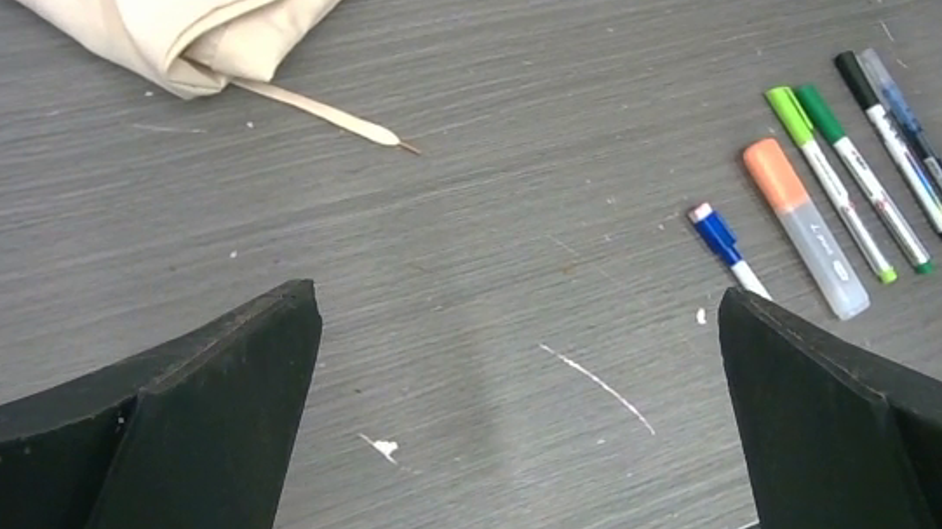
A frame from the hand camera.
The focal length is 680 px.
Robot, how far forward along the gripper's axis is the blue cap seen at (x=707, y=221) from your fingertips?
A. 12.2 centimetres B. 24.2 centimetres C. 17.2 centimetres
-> C
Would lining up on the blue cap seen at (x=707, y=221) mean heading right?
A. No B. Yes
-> B
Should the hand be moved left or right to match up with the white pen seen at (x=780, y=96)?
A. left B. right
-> B
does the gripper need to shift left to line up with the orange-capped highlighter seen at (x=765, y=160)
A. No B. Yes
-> A
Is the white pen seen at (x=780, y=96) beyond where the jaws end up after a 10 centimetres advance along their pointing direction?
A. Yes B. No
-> A
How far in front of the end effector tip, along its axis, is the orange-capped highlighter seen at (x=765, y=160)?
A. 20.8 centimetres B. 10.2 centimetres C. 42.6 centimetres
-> A
